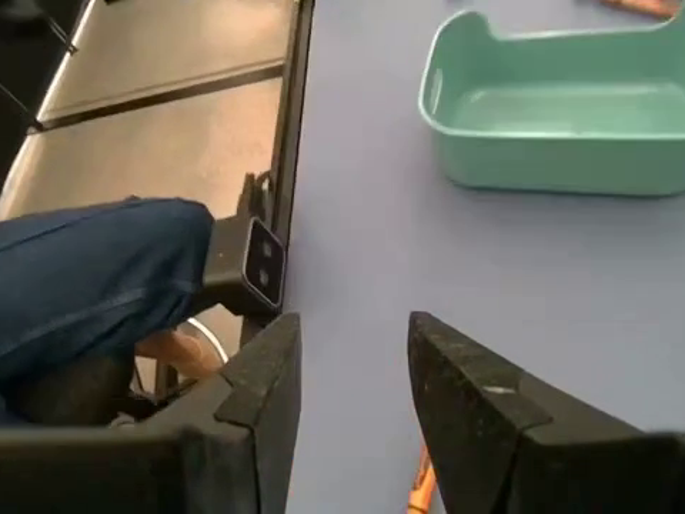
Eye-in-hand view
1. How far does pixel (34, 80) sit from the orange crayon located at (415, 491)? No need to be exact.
Somewhere around 207 cm.
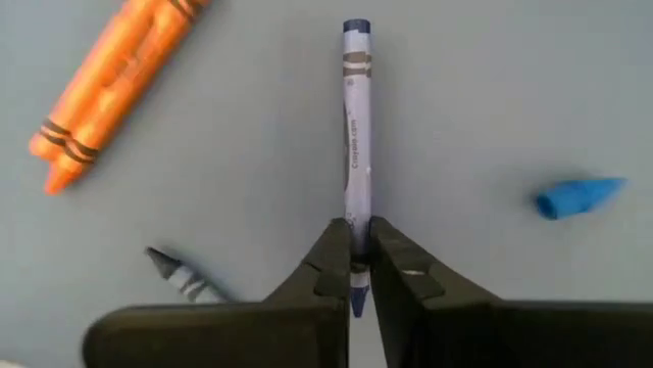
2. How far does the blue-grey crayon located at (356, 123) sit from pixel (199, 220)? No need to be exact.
Somewhere around 7 cm.
